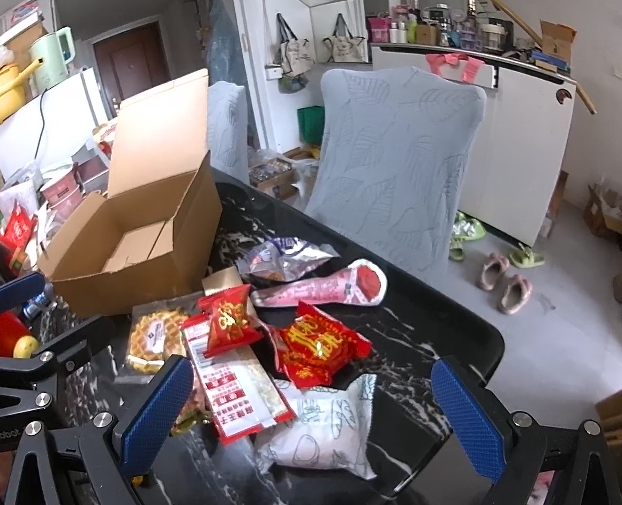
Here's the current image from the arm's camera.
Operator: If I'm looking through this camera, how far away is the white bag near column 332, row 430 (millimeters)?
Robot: 178 mm.
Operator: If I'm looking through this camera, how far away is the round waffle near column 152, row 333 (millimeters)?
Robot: 277 mm.
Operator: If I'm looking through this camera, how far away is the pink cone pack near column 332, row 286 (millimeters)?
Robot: 327 mm.
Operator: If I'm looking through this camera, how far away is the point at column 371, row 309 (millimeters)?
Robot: 310 mm.
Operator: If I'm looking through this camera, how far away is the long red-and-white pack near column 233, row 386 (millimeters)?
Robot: 202 mm.
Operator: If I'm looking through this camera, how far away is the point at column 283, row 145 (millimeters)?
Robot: 2244 mm.
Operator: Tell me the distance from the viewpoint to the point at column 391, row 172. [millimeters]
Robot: 647 mm.
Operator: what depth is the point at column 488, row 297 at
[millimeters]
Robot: 1145 mm.
